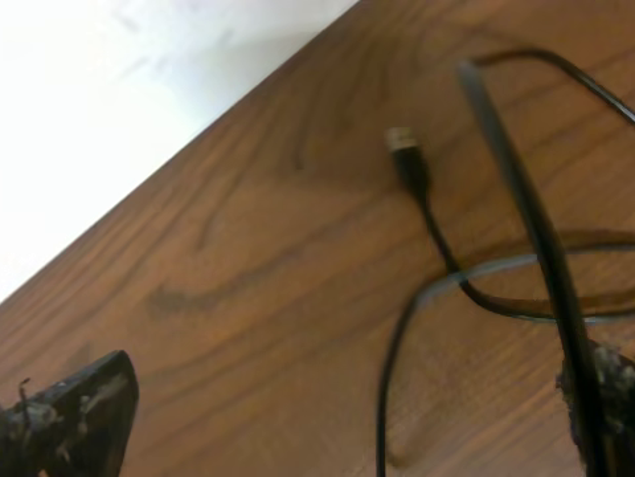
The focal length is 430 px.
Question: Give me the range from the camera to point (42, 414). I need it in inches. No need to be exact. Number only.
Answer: 3

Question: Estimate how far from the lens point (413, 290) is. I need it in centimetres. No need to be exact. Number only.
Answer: 22

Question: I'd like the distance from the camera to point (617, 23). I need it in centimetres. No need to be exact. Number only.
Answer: 22

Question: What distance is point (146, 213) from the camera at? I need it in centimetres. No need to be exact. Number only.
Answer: 28

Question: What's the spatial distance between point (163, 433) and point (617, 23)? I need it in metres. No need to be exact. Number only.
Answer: 0.34

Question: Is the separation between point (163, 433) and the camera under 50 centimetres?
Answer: Yes

